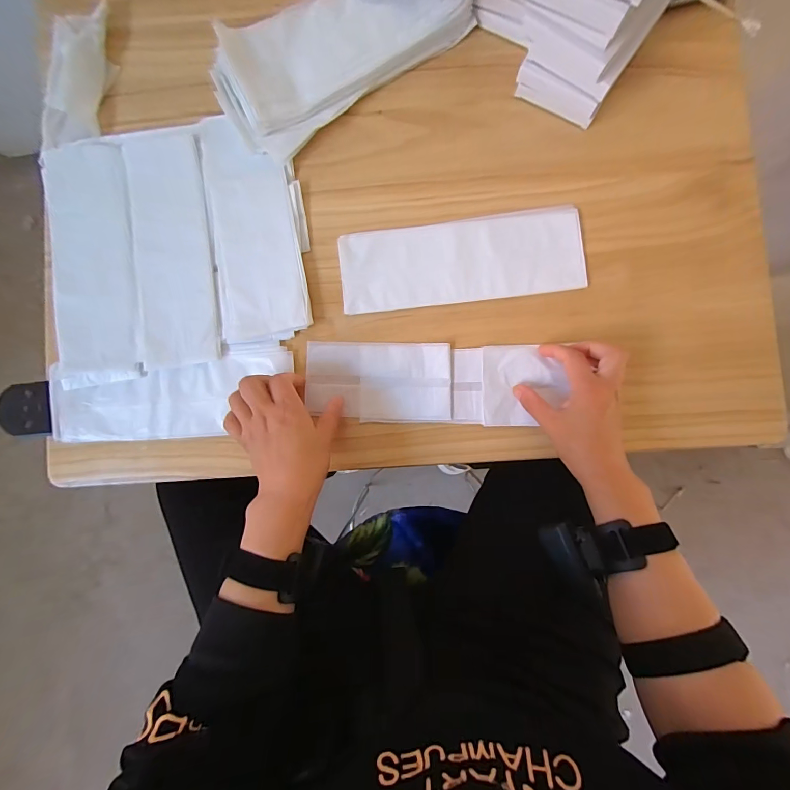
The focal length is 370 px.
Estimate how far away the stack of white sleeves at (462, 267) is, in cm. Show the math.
Opposite edges: (340, 278), (583, 246)
Real size ~ 25.8 cm
Size in pixels = sqrt((583 - 340)**2 + (278 - 246)**2) = 245 px
Depth = focal length * real size / size in pixels = 370 * 25.8 / 245 = 39.0 cm
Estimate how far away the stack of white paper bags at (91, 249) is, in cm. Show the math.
Opposite edges: (82, 140), (104, 383)
Real size ~ 26.4 cm
Size in pixels = sqrt((104 - 82)**2 + (383 - 140)**2) = 244 px
Depth = focal length * real size / size in pixels = 370 * 26.4 / 244 = 40.0 cm
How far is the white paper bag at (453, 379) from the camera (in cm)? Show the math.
Opposite edges: (306, 382), (569, 387)
Real size ~ 27.6 cm
Size in pixels = sqrt((569 - 306)**2 + (387 - 382)**2) = 263 px
Depth = focal length * real size / size in pixels = 370 * 27.6 / 263 = 38.8 cm
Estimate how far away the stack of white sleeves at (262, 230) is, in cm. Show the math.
Opposite edges: (226, 118), (255, 342)
Real size ~ 24.1 cm
Size in pixels = sqrt((255 - 226)**2 + (342 - 118)**2) = 226 px
Depth = focal length * real size / size in pixels = 370 * 24.1 / 226 = 39.5 cm
